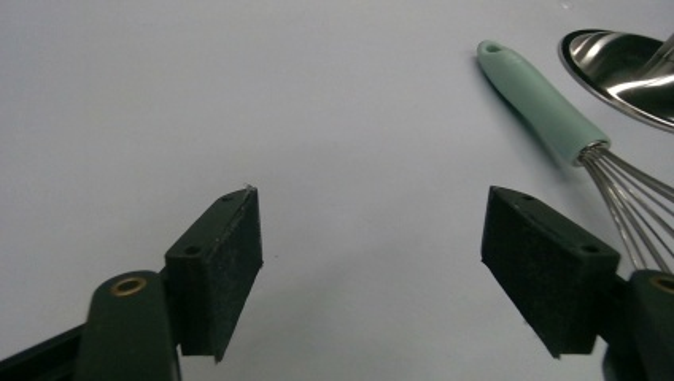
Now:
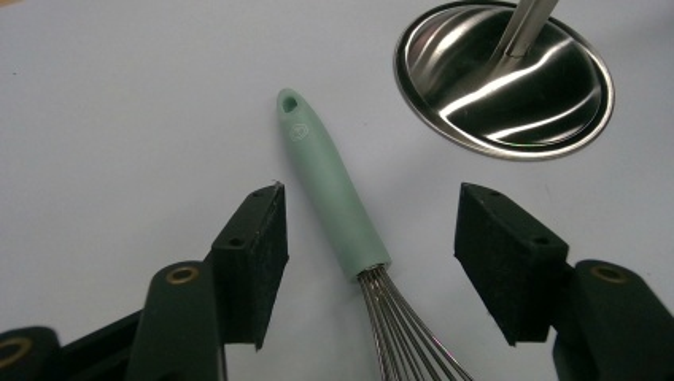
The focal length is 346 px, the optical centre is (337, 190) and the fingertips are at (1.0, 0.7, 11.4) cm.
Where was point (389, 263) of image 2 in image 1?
[608, 142]
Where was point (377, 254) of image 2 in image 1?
[597, 135]
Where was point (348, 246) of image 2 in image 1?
[567, 131]
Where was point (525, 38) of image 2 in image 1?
out of view
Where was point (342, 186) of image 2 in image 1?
[553, 93]
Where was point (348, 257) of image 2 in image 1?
[568, 140]
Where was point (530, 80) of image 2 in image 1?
out of view
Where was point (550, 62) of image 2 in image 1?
out of view
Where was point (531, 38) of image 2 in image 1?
out of view
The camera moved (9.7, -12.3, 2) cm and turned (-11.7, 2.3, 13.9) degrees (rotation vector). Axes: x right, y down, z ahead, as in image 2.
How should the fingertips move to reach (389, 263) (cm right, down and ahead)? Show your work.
In image 1: (608, 142)
Lens distortion: small
Corrected for the turn = (608, 142) rotated by (11.7, -2.3, -13.9) degrees = (576, 4)
Disparity in y = 4 - 263 = -259 px
Pixels from centre = 4 - 190 = -186 px
Depth = (focal length * move down - pixels from centre * move ahead) / disparity = (346 * (-12.3) - (-186) * 2) / (-259) = (-4255.8 - (-372)) / (-259) = -3883.8 / (-259) = 15.0 cm
Right of the camera = (x - centre x) * depth / focal length = (389 - 337) * 15.0 / 346 = 2.3 cm
Down from the camera = (y - centre y) * depth / focal length = (263 - 190) * 15.0 / 346 = 3.2 cm
From the fingertips = (right, down, depth) - fingertips = (2.3, 3.2, 15.0) - (1.0, 0.7, 11.4) = (1.3, 2.5, 3.6) cm
Between the fingers? no
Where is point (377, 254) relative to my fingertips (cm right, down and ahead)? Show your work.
In image 1: (597, 135)
Lens distortion: small
Corrected for the turn = (597, 135) rotated by (11.7, -2.3, -13.9) degrees = (564, -1)
Disparity in y = -1 - 254 = -255 px
Pixels from centre = -1 - 190 = -191 px
Depth = (focal length * move down - pixels from centre * move ahead) / disparity = (346 * (-12.3) - (-191) * 2) / (-255) = (-4255.8 - (-382)) / (-255) = -3873.8 / (-255) = 15.2 cm
Right of the camera = (x - centre x) * depth / focal length = (377 - 337) * 15.2 / 346 = 1.8 cm
Down from the camera = (y - centre y) * depth / focal length = (254 - 190) * 15.2 / 346 = 2.8 cm
From the fingertips = (right, down, depth) - fingertips = (1.8, 2.8, 15.2) - (1.0, 0.7, 11.4) = (0.8, 2.1, 3.8) cm
Between the fingers? no
